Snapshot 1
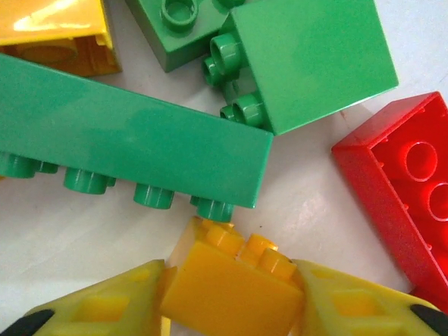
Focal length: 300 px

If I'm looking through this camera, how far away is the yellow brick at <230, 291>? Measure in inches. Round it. 3 inches.
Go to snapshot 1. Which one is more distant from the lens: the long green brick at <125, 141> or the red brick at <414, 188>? The red brick.
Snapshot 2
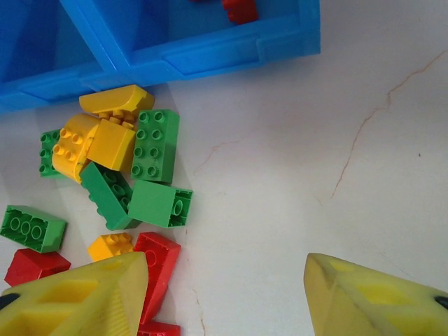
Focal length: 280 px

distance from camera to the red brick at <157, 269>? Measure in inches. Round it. 9 inches.
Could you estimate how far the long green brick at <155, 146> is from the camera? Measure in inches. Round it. 9 inches.
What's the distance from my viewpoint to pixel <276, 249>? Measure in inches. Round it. 8 inches.
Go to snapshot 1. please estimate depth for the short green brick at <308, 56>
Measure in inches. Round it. 3 inches.
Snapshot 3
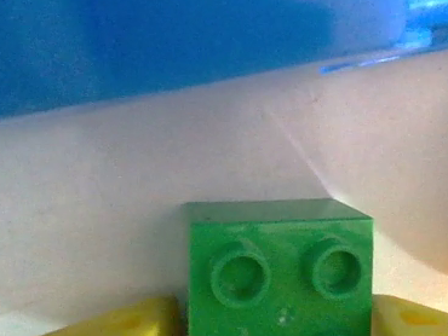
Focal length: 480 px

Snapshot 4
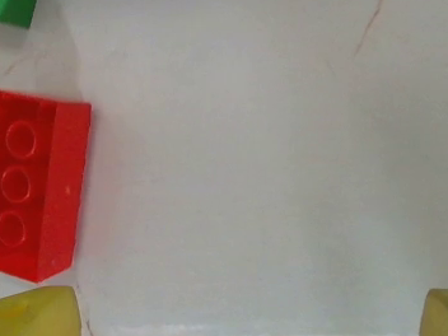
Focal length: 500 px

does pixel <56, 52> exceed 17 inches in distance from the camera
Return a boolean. False
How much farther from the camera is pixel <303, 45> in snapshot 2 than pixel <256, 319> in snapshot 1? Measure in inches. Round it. 5 inches.
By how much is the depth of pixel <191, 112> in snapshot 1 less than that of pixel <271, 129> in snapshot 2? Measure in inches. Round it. 6 inches.
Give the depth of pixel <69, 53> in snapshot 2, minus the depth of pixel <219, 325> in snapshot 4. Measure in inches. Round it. 5 inches.
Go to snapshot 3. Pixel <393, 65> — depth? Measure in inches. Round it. 4 inches.
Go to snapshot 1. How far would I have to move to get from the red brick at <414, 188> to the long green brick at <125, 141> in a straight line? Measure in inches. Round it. 4 inches.
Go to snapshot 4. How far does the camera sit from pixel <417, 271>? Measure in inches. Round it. 6 inches.
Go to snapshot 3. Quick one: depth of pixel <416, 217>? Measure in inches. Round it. 4 inches.
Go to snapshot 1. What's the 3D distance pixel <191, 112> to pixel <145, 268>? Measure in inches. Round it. 2 inches.
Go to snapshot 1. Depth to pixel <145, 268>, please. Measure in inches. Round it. 3 inches.
